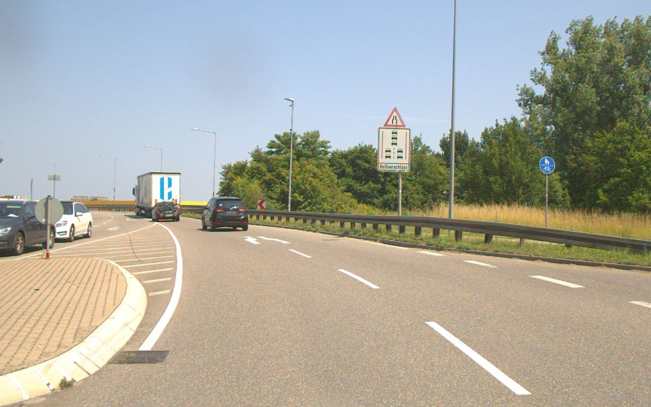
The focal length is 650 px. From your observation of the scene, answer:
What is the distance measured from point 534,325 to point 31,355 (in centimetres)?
532

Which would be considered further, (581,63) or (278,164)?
(581,63)

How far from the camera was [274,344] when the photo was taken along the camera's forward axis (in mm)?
6779

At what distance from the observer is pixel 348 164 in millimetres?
68039

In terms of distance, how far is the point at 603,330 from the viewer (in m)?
7.31

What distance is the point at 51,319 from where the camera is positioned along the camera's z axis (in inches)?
293

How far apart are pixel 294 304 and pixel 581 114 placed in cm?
7416

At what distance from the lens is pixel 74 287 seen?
10054 mm

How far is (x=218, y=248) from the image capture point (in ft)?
63.7

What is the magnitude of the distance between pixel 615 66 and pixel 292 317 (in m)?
70.2

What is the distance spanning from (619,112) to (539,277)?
6638 centimetres

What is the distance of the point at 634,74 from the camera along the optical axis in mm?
68183

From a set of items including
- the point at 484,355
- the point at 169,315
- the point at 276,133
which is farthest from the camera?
the point at 276,133

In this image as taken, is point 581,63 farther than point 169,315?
Yes

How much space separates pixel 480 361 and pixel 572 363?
0.81 meters

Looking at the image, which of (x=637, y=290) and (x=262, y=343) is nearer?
(x=262, y=343)

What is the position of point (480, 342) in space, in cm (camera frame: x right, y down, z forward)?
(161, 137, 678)

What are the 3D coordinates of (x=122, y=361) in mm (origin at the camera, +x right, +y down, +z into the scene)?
(-1898, 1408, 6190)

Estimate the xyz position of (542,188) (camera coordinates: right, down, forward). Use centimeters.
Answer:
(2244, -146, 6707)

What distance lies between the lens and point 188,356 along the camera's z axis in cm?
640

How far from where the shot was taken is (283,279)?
11982 millimetres

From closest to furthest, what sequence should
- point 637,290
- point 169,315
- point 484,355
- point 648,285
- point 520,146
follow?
point 484,355 < point 169,315 < point 637,290 < point 648,285 < point 520,146

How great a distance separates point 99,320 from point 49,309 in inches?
40.3
